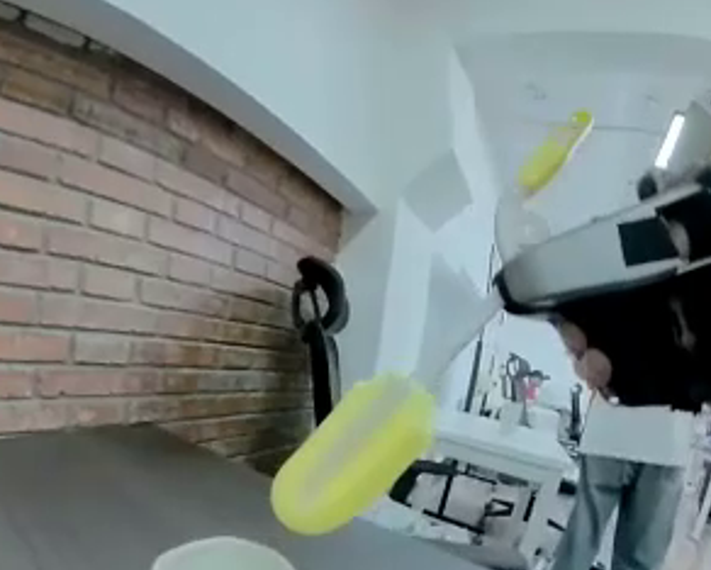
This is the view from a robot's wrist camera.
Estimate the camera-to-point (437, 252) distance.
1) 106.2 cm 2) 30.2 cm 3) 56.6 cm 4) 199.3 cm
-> 4) 199.3 cm
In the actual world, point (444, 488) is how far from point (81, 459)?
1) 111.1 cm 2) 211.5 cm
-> 2) 211.5 cm
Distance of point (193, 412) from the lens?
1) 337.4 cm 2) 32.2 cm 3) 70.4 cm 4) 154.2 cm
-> 3) 70.4 cm
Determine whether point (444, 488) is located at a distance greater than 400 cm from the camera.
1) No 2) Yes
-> 1) No
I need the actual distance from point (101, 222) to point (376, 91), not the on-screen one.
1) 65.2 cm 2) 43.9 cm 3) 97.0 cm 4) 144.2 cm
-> 3) 97.0 cm
